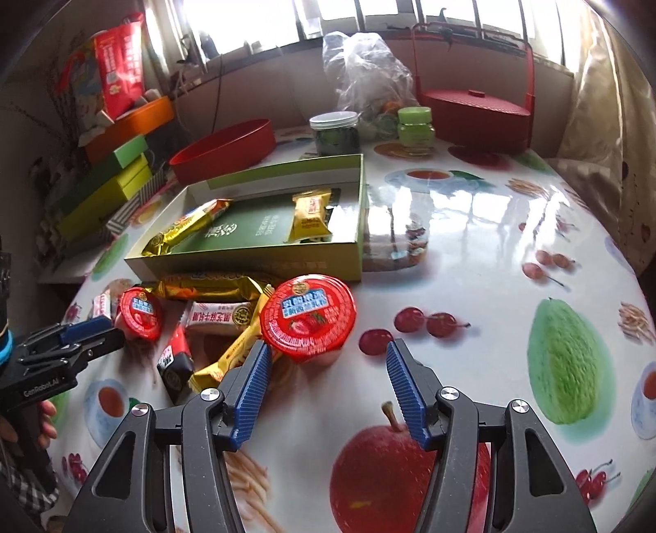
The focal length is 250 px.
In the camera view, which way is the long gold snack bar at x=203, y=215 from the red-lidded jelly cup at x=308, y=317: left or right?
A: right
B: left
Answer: B: left
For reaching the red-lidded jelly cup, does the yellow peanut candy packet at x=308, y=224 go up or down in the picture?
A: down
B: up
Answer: A: down
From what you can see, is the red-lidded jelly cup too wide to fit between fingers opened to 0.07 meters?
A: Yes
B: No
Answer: B: No
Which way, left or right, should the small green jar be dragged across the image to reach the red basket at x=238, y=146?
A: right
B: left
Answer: B: left
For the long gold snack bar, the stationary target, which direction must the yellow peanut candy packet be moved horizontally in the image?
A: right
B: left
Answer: B: left
